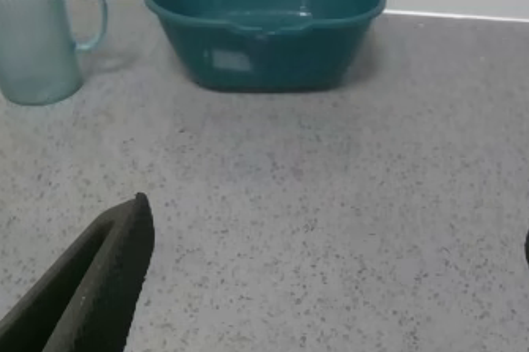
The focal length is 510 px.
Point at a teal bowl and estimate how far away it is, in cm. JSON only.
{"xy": [266, 16], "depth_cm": 56.9}
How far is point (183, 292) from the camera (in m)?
0.32
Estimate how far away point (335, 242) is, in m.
0.36
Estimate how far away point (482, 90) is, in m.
0.50
